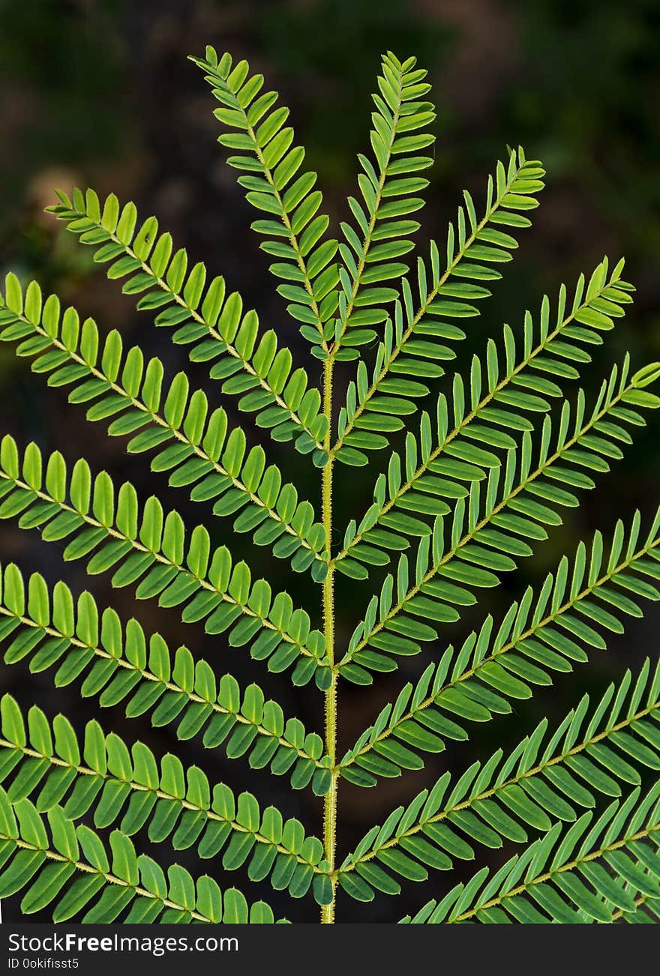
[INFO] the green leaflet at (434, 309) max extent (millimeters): 45
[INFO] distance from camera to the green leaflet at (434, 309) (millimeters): 201
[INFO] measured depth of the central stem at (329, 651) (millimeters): 205
